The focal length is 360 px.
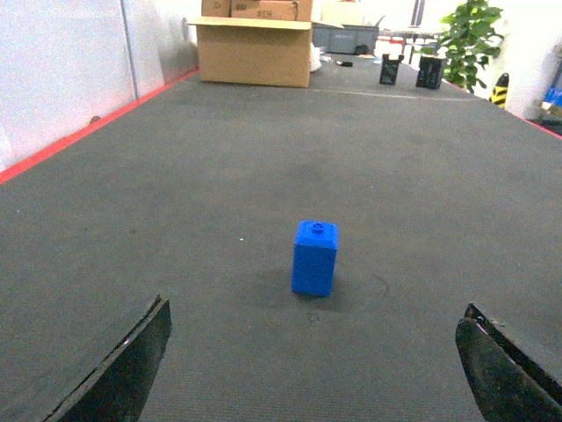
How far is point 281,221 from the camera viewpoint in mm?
531

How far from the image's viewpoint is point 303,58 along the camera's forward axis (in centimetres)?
140.0

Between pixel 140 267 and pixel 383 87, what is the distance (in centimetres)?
145.1

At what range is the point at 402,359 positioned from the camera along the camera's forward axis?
0.331m

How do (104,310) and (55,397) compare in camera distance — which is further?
(104,310)

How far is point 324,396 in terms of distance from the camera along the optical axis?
29.7 cm

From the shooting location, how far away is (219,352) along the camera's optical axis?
0.328 metres

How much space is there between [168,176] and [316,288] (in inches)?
15.87

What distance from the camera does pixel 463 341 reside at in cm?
10.0

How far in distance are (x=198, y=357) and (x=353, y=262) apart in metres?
0.221

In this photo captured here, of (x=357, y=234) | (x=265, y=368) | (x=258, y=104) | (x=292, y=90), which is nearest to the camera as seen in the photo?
(x=265, y=368)

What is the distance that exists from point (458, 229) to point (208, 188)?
0.415 metres

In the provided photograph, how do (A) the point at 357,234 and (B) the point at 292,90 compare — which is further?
(B) the point at 292,90

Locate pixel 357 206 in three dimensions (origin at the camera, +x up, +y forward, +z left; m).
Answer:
(0.024, 0.590, -0.113)

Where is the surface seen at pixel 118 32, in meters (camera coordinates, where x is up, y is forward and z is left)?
(0.558, 1.040, 0.506)

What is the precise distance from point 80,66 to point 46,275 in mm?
682

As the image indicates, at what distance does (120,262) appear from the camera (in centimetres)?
43.4

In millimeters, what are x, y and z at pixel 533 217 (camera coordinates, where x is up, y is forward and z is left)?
(6, 587, -407)

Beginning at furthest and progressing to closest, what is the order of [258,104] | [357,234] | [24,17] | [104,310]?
[258,104] > [24,17] > [357,234] > [104,310]

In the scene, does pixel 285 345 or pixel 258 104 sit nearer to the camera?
pixel 285 345

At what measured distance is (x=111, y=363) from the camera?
7.3 centimetres

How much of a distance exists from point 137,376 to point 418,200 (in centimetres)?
60.6

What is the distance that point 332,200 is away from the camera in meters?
0.602
